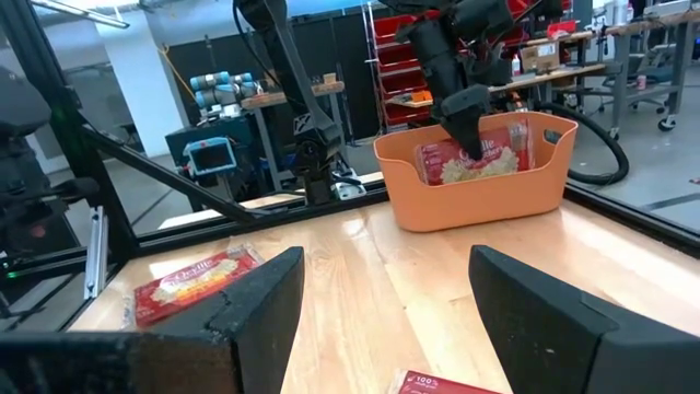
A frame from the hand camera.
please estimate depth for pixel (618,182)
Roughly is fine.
94 inches
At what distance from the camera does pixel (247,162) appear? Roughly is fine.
102 inches
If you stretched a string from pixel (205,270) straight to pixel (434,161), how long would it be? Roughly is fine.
15 inches
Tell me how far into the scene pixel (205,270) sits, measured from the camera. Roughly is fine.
19 inches
